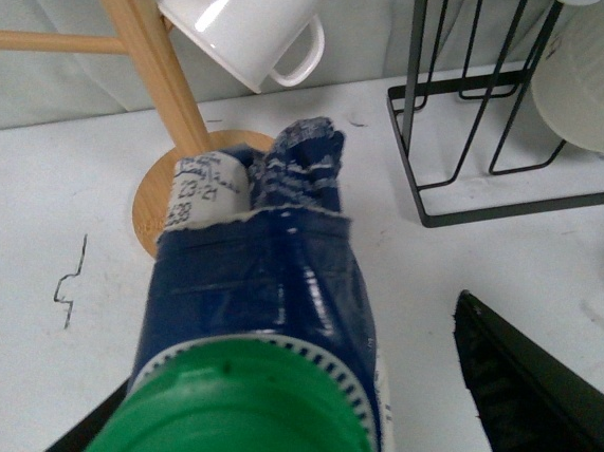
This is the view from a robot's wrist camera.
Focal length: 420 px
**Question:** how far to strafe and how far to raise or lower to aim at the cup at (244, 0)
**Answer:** 31 millimeters to the left, 54 millimeters up.

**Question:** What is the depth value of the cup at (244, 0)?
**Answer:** 191 millimeters.

